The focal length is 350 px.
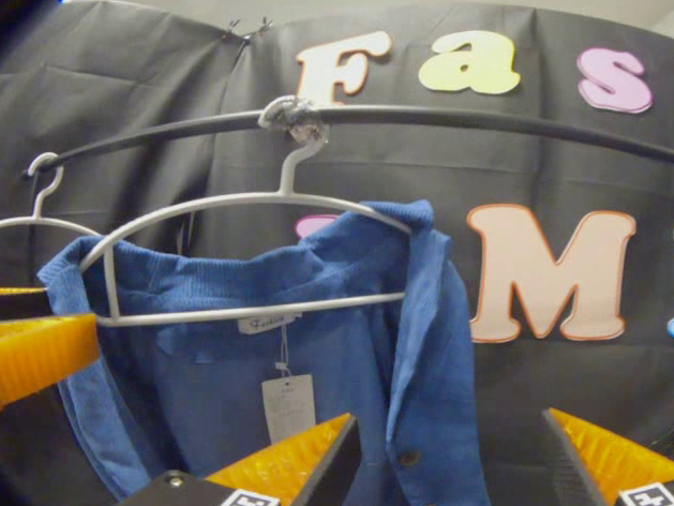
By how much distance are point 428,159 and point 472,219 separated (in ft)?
0.588

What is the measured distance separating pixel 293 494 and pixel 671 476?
11.4 centimetres

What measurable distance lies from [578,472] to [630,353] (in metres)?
0.683

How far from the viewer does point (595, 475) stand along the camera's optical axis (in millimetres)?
59

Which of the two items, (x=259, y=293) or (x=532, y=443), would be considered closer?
(x=259, y=293)

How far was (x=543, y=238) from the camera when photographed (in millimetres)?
569

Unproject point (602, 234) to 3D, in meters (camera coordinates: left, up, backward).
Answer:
(-0.510, 0.054, -0.522)

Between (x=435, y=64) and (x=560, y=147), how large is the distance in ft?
1.261

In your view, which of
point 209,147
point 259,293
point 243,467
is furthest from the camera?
point 209,147

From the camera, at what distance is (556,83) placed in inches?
23.11

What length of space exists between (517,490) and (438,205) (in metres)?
0.776

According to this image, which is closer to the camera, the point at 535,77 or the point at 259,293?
the point at 259,293

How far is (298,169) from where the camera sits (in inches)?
31.64

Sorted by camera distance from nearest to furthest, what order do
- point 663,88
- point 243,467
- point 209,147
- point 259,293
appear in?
point 243,467, point 259,293, point 663,88, point 209,147

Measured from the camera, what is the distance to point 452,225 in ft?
2.125

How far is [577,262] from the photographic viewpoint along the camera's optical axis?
54.1 centimetres

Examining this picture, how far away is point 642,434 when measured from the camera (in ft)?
1.413

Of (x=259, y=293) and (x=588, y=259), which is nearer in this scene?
(x=259, y=293)

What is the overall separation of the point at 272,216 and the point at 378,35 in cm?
61.6

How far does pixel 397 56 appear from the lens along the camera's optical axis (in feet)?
2.435

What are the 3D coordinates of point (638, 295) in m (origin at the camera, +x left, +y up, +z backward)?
(-0.593, -0.089, -0.484)

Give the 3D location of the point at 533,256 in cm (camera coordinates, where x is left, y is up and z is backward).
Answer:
(-36.9, -0.4, -57.3)

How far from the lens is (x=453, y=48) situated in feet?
2.261
